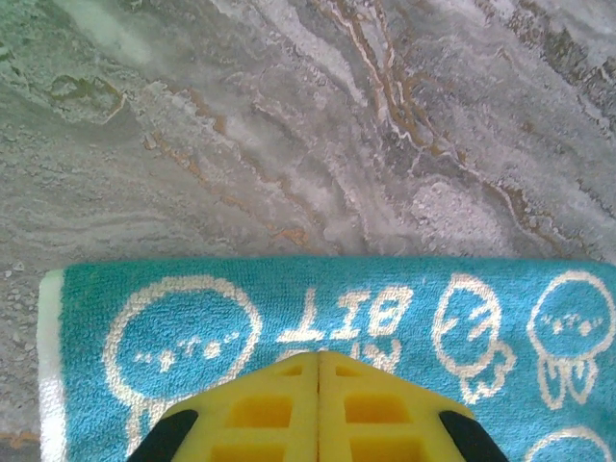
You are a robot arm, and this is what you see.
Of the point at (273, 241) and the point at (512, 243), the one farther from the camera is the point at (512, 243).
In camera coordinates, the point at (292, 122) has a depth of 0.152 m.
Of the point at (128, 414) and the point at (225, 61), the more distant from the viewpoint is the point at (225, 61).
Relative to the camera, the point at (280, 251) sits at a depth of 0.148 m.
